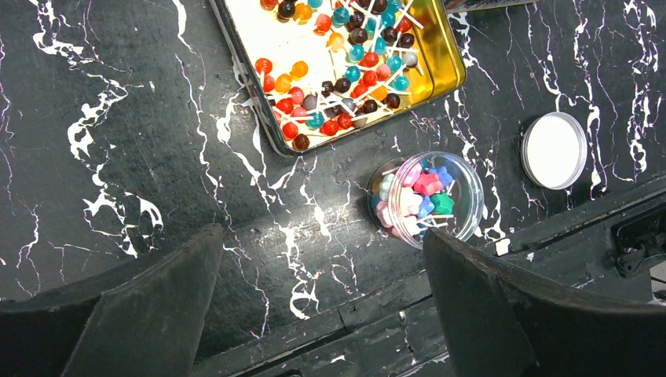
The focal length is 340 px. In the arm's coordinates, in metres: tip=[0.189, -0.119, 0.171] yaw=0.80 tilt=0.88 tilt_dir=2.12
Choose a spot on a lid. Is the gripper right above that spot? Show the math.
Lid: pixel (554, 151)
Spot straight below the gripper: (272, 205)
Offset right in the image ≈ 0.314 m
Offset up in the image ≈ 0.057 m
Image right, in the arm's axes = (cos(yaw), sin(yaw)) = (cos(0.80), sin(0.80)) = (0.697, 0.717)
Image up, in the arm's axes = (-sin(yaw), cos(yaw)) = (-0.717, 0.697)
Move = offset right · image right + offset up · image up = 0.314 · (0.697, 0.717) + 0.057 · (-0.717, 0.697) = (0.178, 0.265) m
New position = tip + move = (0.189, -0.119) + (0.178, 0.265) = (0.367, 0.146) m
Distance to move = √(0.178² + 0.265²) = 0.319 m
Lined up (within 0.02 m)? 0.319 ≥ 0.02, so no
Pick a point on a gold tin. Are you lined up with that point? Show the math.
Gold tin: pixel (442, 78)
Spot straight below the gripper: (272, 205)
Offset right in the image ≈ 0.148 m
Offset up in the image ≈ 0.116 m
Image right, in the arm's axes = (cos(yaw), sin(yaw)) = (cos(0.80), sin(0.80)) = (0.697, 0.717)
Image up, in the arm's axes = (-sin(yaw), cos(yaw)) = (-0.717, 0.697)
Move = offset right · image right + offset up · image up = 0.148 · (0.697, 0.717) + 0.116 · (-0.717, 0.697) = (0.020, 0.187) m
New position = tip + move = (0.189, -0.119) + (0.020, 0.187) = (0.209, 0.068) m
Distance to move = √(0.020² + 0.187²) = 0.188 m
Lined up (within 0.02 m)? 0.188 ≥ 0.02, so no
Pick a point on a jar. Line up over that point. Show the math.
Jar: pixel (424, 186)
Spot straight below the gripper: (272, 205)
Offset right in the image ≈ 0.128 m
Offset up in the image ≈ 0.018 m
Image right, in the arm's axes = (cos(yaw), sin(yaw)) = (cos(0.80), sin(0.80)) = (0.697, 0.717)
Image up, in the arm's axes = (-sin(yaw), cos(yaw)) = (-0.717, 0.697)
Move = offset right · image right + offset up · image up = 0.128 · (0.697, 0.717) + 0.018 · (-0.717, 0.697) = (0.076, 0.104) m
New position = tip + move = (0.189, -0.119) + (0.076, 0.104) = (0.265, -0.015) m
Distance to move = √(0.076² + 0.104²) = 0.129 m
Lined up already (within 0.02 m)? 0.129 ≥ 0.02, so no
